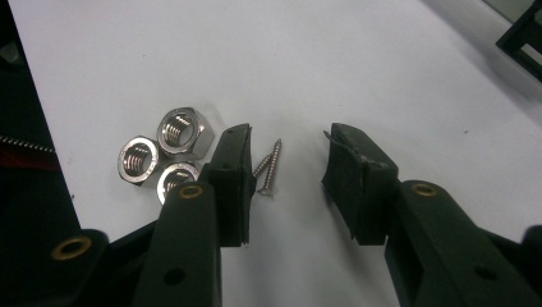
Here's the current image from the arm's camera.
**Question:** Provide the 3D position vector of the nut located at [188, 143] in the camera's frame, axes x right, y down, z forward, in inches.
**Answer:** (-1.3, -0.1, 4.4)

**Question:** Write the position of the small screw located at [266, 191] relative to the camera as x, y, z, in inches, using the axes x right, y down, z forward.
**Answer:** (-0.1, 0.6, 4.3)

